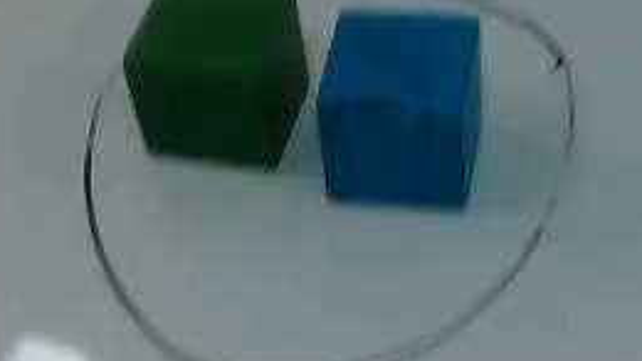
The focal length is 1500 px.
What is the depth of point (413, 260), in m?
0.50
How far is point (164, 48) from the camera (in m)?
0.51
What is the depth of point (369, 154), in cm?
49.5
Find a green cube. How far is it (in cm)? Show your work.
Location: (216, 60)
Edge pixels: (124, 63), (306, 76)
Size in the image = √((306 − 124)² + (76 − 63)²) = 182 px
Physical size ≈ 6.6 cm
Depth = focal length × physical size ÷ size in the image = 1500 × 6.6 ÷ 182 = 54.4 cm
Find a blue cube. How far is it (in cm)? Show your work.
Location: (403, 72)
Edge pixels: (394, 203), (403, 13)
Size in the image = √((403 − 394)² + (203 − 13)²) = 190 px
Physical size ≈ 6.4 cm
Depth = focal length × physical size ÷ size in the image = 1500 × 6.4 ÷ 190 = 50.5 cm
